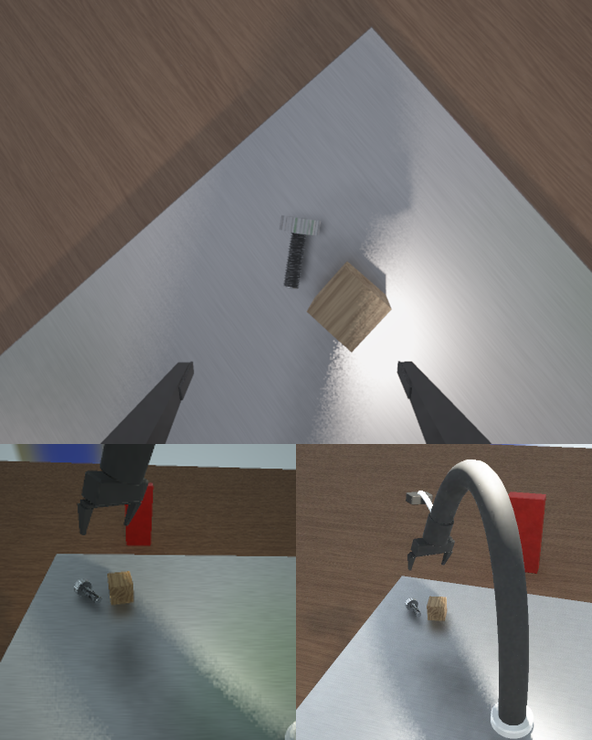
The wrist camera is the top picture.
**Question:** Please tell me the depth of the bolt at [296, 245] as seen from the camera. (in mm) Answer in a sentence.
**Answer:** In camera coordinates, the bolt at [296, 245] has a depth of 302 mm.

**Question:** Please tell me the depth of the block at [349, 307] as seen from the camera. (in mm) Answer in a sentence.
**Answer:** In camera coordinates, the block at [349, 307] has a depth of 268 mm.

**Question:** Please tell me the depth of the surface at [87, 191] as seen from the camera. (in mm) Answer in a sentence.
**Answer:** In camera coordinates, the surface at [87, 191] has a depth of 1138 mm.

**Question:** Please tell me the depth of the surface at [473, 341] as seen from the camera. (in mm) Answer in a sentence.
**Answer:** In camera coordinates, the surface at [473, 341] has a depth of 297 mm.

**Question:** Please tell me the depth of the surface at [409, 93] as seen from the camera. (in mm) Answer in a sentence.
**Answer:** In camera coordinates, the surface at [409, 93] has a depth of 308 mm.

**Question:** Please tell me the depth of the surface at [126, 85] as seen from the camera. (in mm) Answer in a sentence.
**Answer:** In camera coordinates, the surface at [126, 85] has a depth of 1108 mm.

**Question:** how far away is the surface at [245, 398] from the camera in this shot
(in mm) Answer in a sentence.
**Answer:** From where the picture was taken, the surface at [245, 398] is about 338 mm away.

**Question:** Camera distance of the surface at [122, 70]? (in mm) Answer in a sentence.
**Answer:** From where the picture was taken, the surface at [122, 70] is about 1111 mm away.

